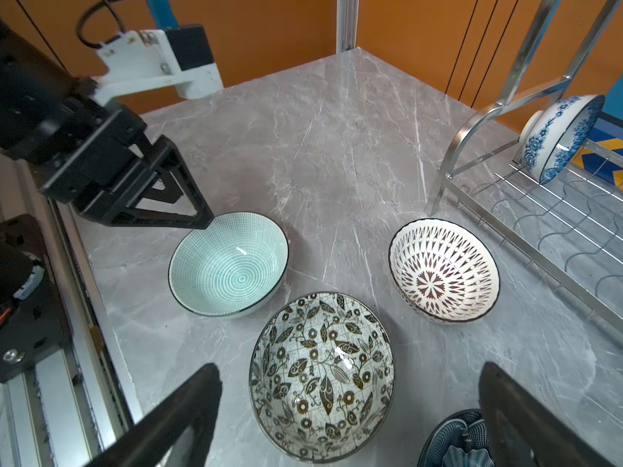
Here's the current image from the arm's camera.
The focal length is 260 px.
Your fingertips get to the blue-floral white bowl at column 558, row 132 if you move the hand 26.1 cm right, 4.2 cm up and 28.5 cm forward.
The black-and-white leaf-patterned bowl at column 322, row 360 lies to the gripper's left.
